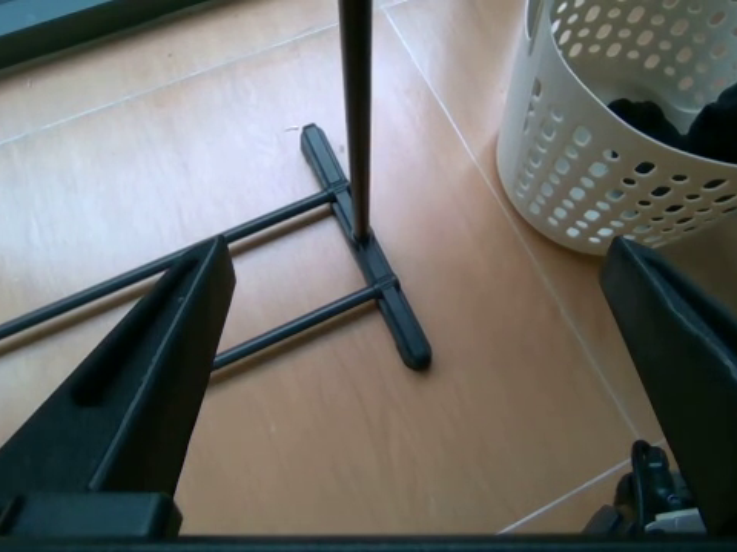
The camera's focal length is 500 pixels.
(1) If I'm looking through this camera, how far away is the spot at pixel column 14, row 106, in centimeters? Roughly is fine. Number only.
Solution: 87
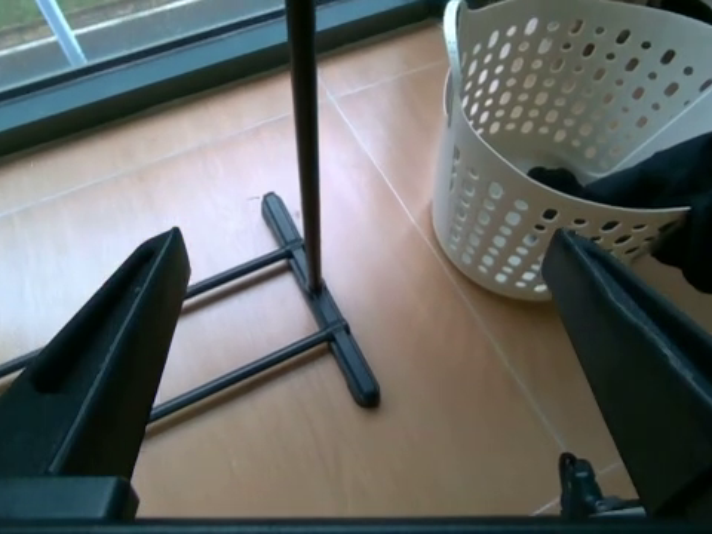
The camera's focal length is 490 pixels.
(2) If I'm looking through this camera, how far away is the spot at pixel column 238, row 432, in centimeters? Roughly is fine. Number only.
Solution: 75
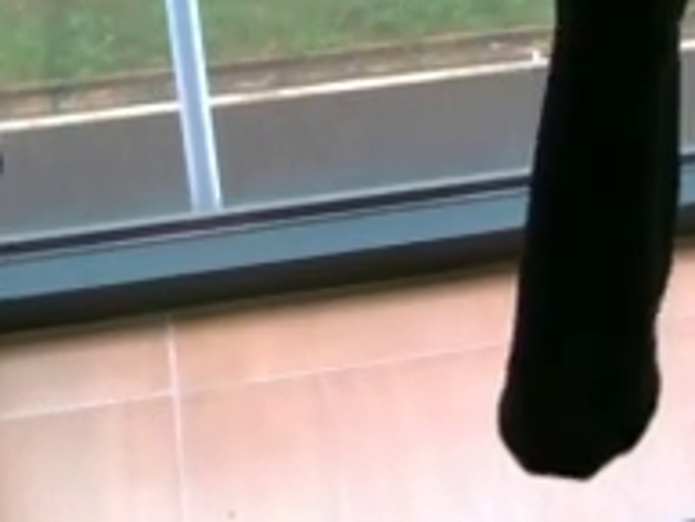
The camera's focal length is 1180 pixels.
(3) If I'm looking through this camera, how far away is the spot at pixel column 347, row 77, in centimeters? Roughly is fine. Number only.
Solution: 140
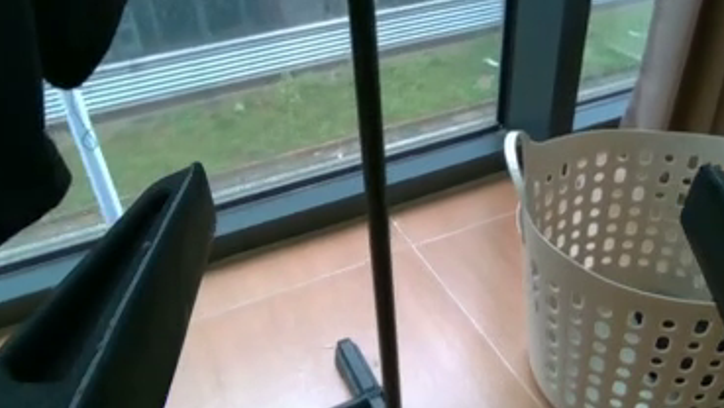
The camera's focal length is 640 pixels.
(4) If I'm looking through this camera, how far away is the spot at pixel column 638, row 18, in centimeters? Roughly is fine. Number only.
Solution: 150
